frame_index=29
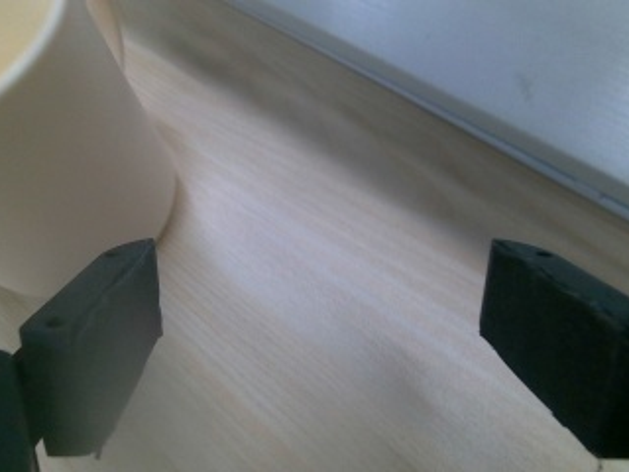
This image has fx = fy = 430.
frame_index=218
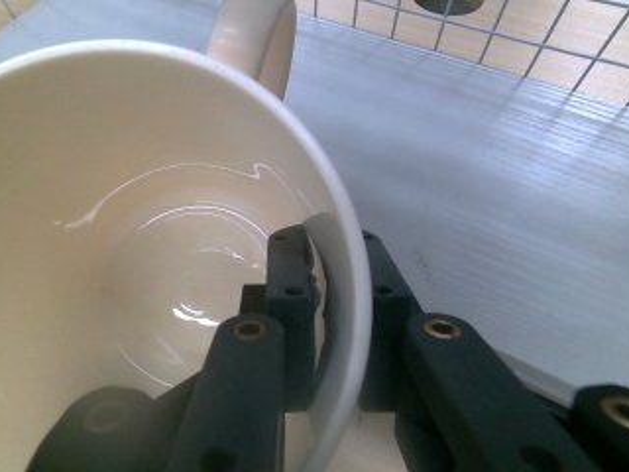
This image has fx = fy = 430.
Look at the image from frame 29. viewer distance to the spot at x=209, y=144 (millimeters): 190
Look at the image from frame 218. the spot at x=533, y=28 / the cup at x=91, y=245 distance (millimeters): 293
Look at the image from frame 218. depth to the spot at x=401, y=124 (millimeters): 221
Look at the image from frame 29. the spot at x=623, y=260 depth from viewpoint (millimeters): 163
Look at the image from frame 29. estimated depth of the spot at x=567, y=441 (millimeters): 138
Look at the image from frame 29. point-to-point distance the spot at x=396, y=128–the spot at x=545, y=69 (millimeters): 64
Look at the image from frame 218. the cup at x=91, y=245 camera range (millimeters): 148
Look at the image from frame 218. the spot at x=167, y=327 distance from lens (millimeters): 152
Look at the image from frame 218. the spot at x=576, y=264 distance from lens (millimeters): 183
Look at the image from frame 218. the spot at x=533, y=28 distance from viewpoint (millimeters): 284
